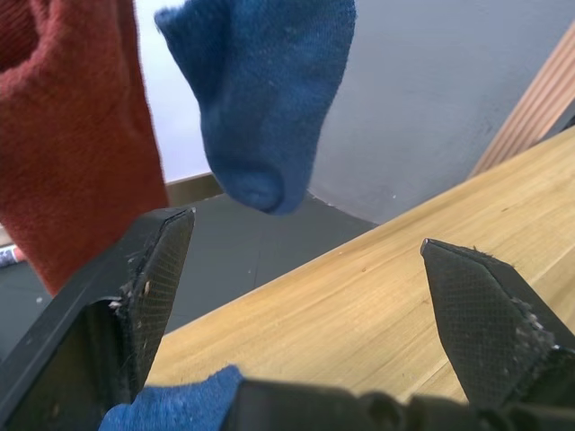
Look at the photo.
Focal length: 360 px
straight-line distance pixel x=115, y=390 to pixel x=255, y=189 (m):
0.133
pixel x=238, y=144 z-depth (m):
0.169
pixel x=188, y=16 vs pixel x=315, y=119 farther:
pixel x=315, y=119
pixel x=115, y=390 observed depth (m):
0.069
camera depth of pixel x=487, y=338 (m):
0.076
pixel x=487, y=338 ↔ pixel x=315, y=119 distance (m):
0.105
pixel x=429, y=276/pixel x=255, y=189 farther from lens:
pixel x=255, y=189
